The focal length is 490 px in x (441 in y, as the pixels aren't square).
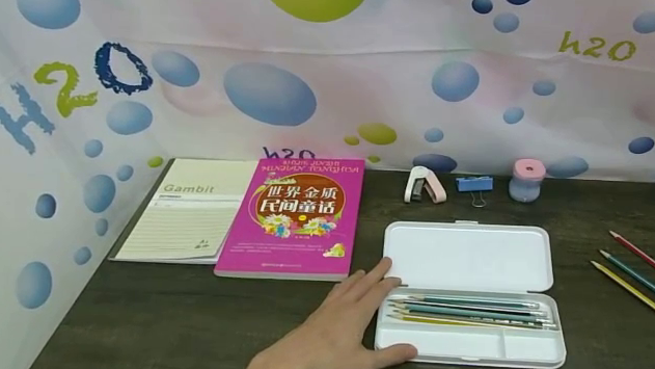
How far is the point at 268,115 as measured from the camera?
0.700 metres

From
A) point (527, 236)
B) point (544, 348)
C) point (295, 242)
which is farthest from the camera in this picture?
point (295, 242)

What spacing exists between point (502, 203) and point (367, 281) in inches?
9.84

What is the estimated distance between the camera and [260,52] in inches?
23.41

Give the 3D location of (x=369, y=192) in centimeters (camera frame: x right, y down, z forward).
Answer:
(6.3, 1.2, 72.7)

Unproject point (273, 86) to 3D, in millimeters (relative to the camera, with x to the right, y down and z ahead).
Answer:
(-69, -141, 643)

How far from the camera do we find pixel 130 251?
678 mm

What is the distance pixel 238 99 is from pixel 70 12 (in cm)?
21.1

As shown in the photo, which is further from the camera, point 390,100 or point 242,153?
point 242,153

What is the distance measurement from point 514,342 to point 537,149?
29.6 cm

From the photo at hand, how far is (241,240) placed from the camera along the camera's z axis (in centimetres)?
66.1

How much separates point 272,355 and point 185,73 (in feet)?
1.321

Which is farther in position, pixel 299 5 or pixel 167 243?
pixel 167 243

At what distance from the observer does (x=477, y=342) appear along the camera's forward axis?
51.8 centimetres

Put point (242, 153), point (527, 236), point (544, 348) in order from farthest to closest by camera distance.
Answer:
1. point (242, 153)
2. point (527, 236)
3. point (544, 348)

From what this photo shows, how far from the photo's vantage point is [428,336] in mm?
530

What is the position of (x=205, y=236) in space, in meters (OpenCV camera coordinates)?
(-0.157, 0.075, 0.672)

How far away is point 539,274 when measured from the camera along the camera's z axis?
56.1cm

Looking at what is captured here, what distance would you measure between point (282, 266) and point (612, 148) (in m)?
0.476

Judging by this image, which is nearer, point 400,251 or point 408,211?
point 400,251

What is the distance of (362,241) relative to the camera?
0.654 metres

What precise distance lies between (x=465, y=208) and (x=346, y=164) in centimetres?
19.4

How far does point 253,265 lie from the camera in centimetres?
62.8
